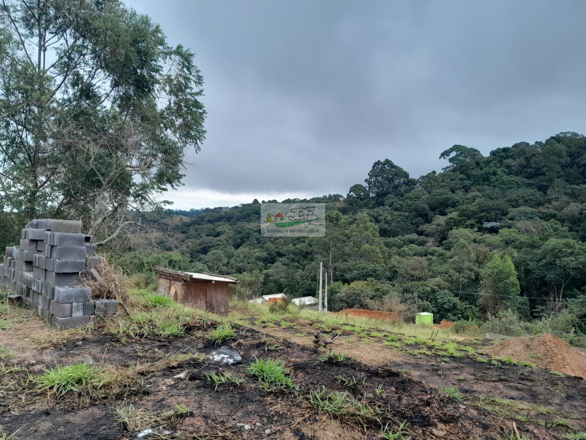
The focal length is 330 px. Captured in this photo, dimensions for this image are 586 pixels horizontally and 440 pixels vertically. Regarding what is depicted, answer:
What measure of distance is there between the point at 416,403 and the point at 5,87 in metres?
13.2

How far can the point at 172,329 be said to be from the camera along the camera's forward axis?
179 inches

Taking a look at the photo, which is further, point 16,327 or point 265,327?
point 265,327

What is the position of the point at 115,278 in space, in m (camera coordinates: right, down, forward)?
(-2.65, 0.87, 4.96)

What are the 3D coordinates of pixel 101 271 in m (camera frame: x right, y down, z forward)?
(-2.80, 0.75, 4.86)

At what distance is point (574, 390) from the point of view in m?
4.76

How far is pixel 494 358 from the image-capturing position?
6.64 m

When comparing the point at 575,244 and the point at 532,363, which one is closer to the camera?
the point at 532,363

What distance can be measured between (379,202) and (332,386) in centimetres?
5476

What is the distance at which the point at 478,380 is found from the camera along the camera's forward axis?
4859mm

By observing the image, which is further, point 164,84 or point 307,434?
point 164,84

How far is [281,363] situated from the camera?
11.5 ft

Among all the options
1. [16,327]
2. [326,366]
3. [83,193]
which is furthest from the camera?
[83,193]

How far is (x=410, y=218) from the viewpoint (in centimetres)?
4678

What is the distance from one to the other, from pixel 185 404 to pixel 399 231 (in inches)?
1740

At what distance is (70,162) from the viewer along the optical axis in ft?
35.9

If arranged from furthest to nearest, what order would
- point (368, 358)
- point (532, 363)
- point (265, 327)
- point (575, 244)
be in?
point (575, 244) > point (265, 327) > point (532, 363) > point (368, 358)

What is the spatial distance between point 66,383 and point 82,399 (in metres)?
0.29

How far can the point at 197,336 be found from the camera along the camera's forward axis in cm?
450

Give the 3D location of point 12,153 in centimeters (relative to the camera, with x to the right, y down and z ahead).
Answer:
(-929, -222, 1102)

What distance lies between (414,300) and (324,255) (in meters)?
12.4

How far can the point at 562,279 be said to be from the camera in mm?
25703

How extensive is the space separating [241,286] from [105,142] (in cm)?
1032
